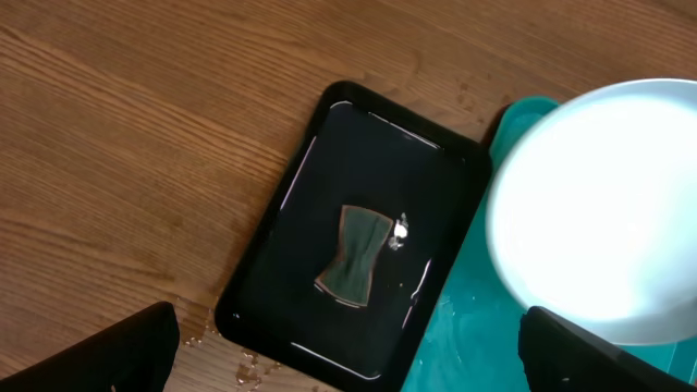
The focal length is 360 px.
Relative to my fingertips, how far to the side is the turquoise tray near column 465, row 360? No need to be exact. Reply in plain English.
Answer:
Around 12cm right.
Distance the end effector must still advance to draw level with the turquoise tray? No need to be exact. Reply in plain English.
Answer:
Close to 18cm.
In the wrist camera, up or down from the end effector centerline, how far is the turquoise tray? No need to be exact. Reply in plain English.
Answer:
Around 24cm down, I think.
